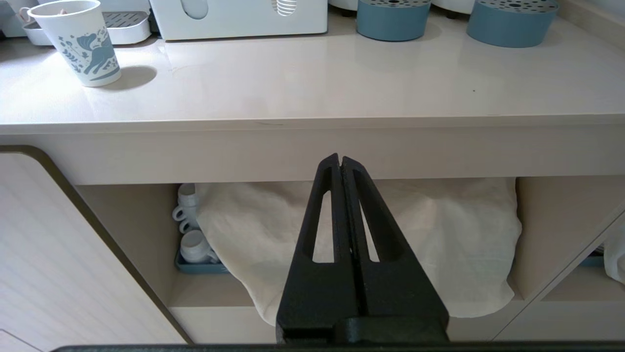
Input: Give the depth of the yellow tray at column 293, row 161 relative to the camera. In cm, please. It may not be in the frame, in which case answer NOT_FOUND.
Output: NOT_FOUND
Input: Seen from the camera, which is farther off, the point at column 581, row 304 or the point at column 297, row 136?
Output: point at column 581, row 304
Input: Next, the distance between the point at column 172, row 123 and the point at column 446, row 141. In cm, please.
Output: 32.0
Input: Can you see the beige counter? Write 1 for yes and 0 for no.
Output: 1
